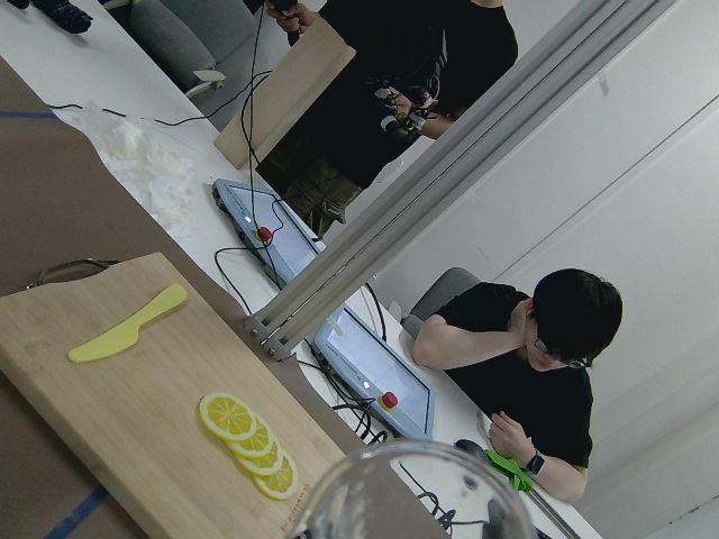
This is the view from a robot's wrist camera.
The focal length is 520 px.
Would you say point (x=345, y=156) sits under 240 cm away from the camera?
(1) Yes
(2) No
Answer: 1
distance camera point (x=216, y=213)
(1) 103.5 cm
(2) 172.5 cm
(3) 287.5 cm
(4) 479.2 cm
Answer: 1
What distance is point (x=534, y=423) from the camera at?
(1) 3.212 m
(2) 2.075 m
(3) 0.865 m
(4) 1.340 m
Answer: 4
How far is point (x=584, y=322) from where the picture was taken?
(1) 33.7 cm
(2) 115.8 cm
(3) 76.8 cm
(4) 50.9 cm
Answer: 2
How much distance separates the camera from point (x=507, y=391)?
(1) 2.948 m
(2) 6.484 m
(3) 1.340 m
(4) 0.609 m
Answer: 3
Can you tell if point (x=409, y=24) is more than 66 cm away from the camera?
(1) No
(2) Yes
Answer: 2
